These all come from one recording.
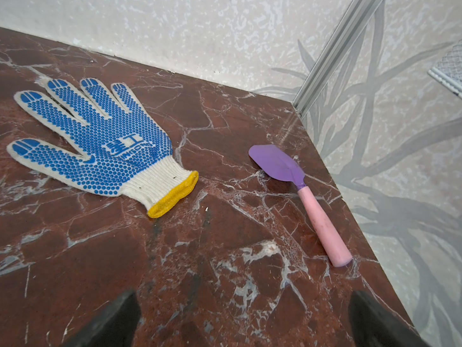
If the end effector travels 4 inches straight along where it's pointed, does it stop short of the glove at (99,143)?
Yes.
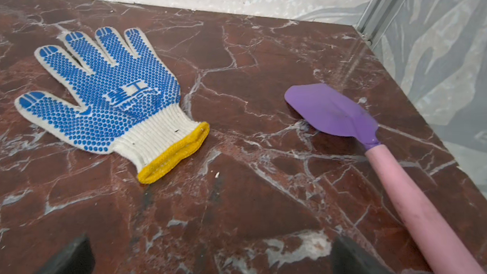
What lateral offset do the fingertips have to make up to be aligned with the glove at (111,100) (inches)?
3.7 inches to the left.
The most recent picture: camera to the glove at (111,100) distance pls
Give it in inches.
9.6 inches.
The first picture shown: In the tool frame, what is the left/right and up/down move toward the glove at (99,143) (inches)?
6.3 inches to the left, 0.3 inches up.
